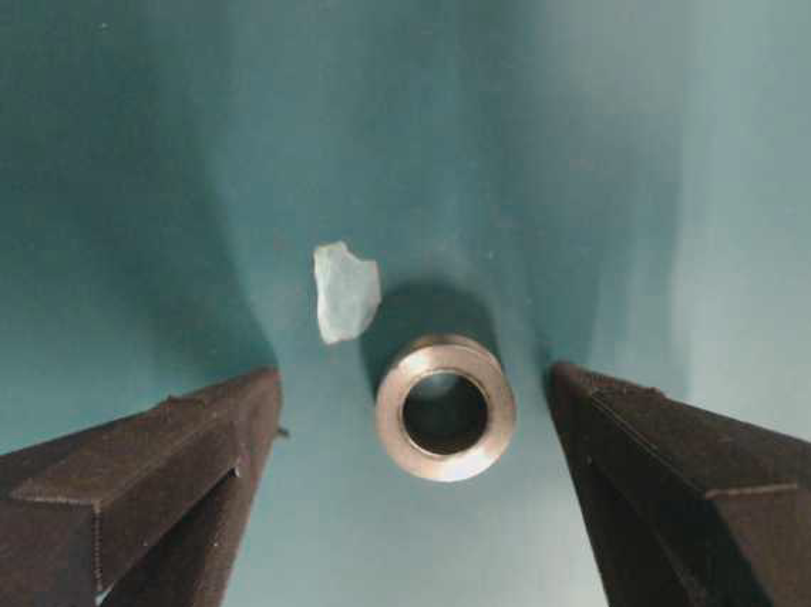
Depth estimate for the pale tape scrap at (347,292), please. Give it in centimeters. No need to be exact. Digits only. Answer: 14
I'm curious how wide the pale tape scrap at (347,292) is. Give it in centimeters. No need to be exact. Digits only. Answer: 1
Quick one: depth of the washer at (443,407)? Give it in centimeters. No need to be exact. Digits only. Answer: 15
